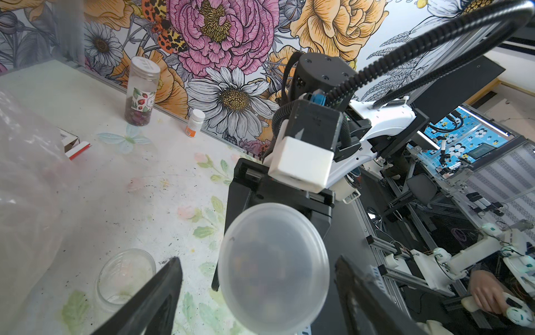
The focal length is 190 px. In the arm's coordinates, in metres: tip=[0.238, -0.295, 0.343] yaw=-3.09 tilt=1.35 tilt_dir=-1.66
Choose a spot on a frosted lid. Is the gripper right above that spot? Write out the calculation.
Frosted lid: pixel (273, 269)
Where the gripper would land: (262, 268)
Error right in the image ≈ 0.003 m
Error up in the image ≈ -0.002 m
Image right, in the arm's axes = (cos(yaw), sin(yaw)) = (cos(-3.09), sin(-3.09)) = (-0.999, -0.052)
Image up, in the arm's axes = (-sin(yaw), cos(yaw)) = (0.052, -0.999)
Move = error right × image right + error up × image up = 0.003 × (-0.999, -0.052) + (-0.002) × (0.052, -0.999) = (-0.003, 0.002) m
New position = tip + move = (0.238, -0.295) + (-0.003, 0.002) = (0.235, -0.293) m
Length of the move = √((-0.003)² + 0.002²) = 0.004 m
Lined up (within 0.02 m)? 0.004 < 0.02, so yes
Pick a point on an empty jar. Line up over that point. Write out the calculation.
Empty jar: pixel (125, 278)
Where the gripper would land: (262, 268)
Error right in the image ≈ -0.062 m
Error up in the image ≈ 0.034 m (measured in the arm's xy plane; from this camera angle, the point appears below the landing spot)
Image right, in the arm's axes = (cos(yaw), sin(yaw)) = (cos(-3.09), sin(-3.09)) = (-0.999, -0.052)
Image up, in the arm's axes = (-sin(yaw), cos(yaw)) = (0.052, -0.999)
Move = error right × image right + error up × image up = -0.062 × (-0.999, -0.052) + 0.034 × (0.052, -0.999) = (0.064, -0.031) m
New position = tip + move = (0.238, -0.295) + (0.064, -0.031) = (0.302, -0.326) m
Length of the move = √(0.064² + (-0.031)²) = 0.071 m
Already lined up (within 0.02 m)? 0.071 ≥ 0.02, so no
